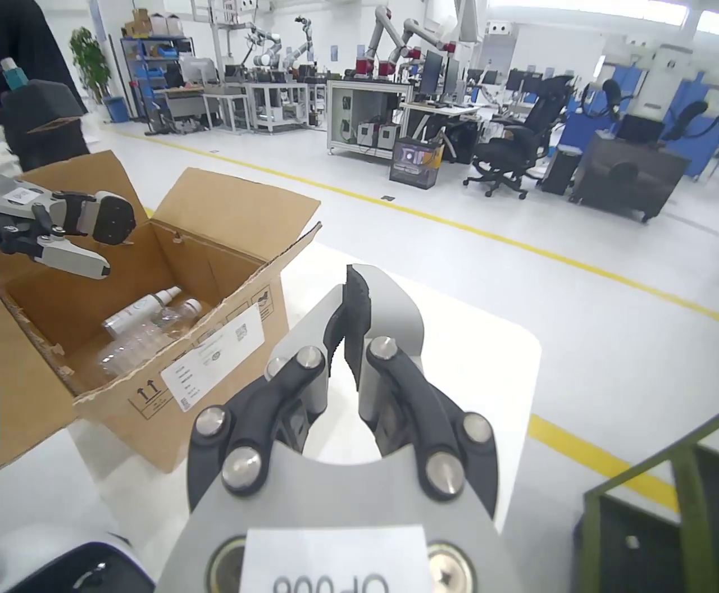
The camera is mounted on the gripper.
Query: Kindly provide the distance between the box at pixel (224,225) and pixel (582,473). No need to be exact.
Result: My estimate is 131 cm.
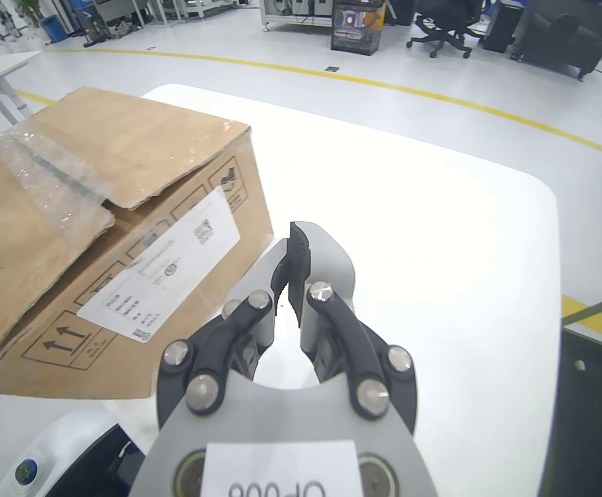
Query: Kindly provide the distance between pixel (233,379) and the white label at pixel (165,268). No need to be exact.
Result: My estimate is 14 cm.
